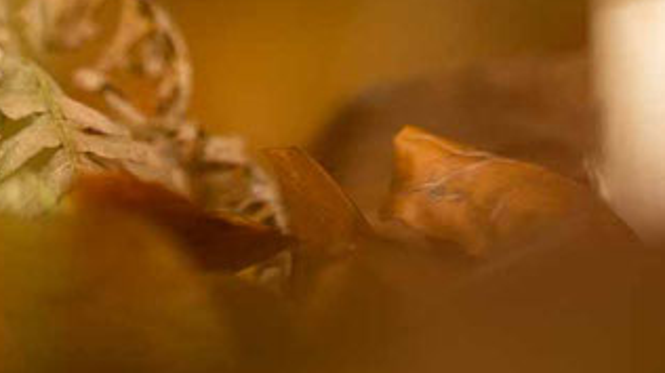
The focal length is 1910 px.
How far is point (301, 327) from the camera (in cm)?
15.0
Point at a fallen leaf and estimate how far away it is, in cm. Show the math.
Position in the image: (485, 199)
Endpoints: (394, 182), (628, 230)
Size in pixels = sqrt((628 - 394)**2 + (230 - 182)**2) = 239 px
Real size ~ 2.5 cm
Distance from the camera = focal length * real size / size in pixels = 1910 * 2.5 / 239 = 20.0 cm
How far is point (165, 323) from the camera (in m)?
0.15
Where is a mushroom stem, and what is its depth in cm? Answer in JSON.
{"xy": [659, 85], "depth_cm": 23.1}
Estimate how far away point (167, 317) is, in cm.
15.0
